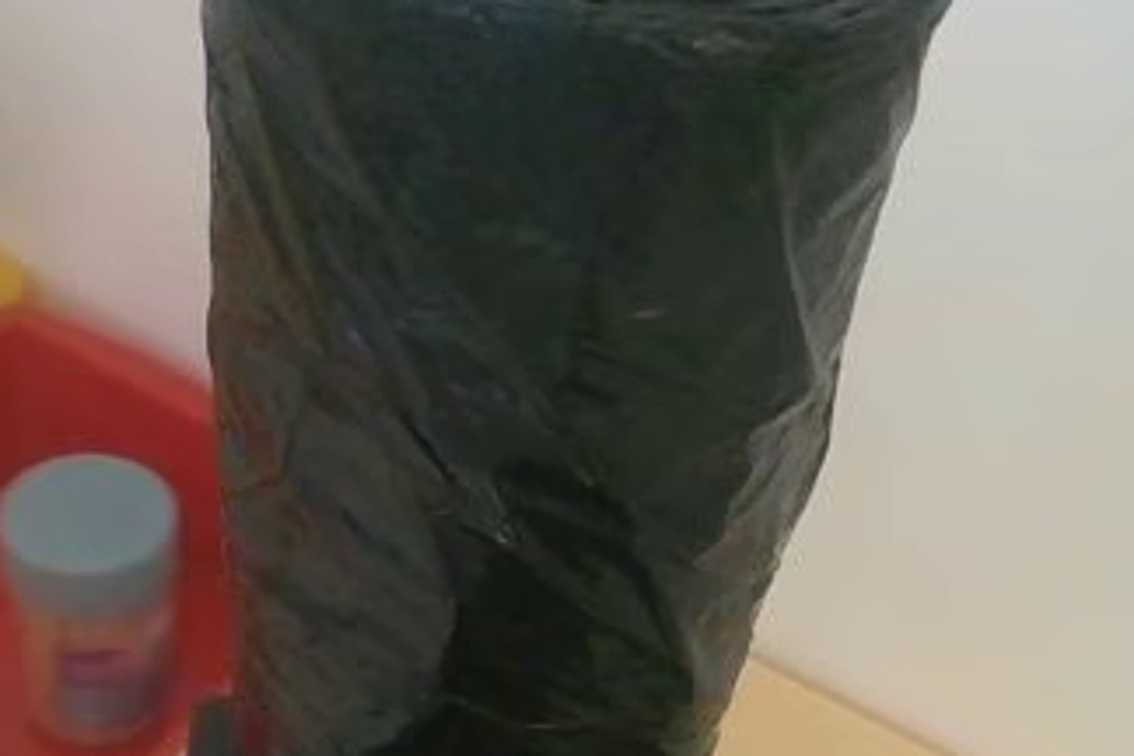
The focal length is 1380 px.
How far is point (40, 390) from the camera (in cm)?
48.0
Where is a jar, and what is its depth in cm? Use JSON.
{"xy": [89, 523], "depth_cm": 38.1}
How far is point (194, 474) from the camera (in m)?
0.455
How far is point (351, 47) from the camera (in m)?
0.078
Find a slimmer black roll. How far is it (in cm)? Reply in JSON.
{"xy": [561, 92], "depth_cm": 7.5}
